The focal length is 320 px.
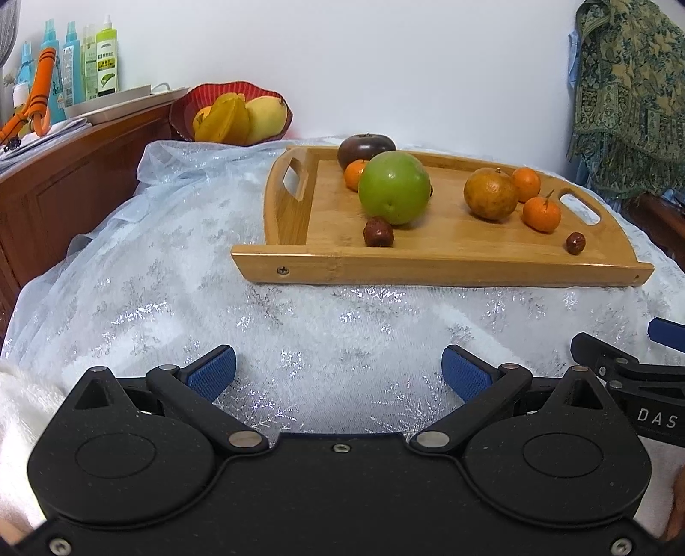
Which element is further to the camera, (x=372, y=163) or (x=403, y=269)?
(x=372, y=163)

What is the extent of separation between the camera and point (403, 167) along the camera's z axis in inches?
8.99

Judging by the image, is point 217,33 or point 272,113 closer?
point 272,113

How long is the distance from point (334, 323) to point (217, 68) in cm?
65.6

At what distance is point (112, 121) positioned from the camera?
32.8cm

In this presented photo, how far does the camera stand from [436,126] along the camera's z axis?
2.160 ft

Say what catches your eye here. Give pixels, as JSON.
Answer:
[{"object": "wooden sideboard", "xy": [64, 184]}]

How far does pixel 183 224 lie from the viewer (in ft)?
0.898

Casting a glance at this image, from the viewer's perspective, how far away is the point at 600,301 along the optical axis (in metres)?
0.202

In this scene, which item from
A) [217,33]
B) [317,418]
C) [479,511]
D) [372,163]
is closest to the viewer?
[479,511]

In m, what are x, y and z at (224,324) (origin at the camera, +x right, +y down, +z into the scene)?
(-0.069, 0.033, 0.179)

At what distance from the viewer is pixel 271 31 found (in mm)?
520

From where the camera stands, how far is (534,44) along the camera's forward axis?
513 mm

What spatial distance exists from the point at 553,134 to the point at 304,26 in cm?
66.5

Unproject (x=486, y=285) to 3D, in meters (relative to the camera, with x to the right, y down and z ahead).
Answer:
(0.103, 0.011, 0.209)

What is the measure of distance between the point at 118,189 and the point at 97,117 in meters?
0.119

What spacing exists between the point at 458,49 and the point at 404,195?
0.574 metres

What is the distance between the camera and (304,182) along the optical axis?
1.015 ft
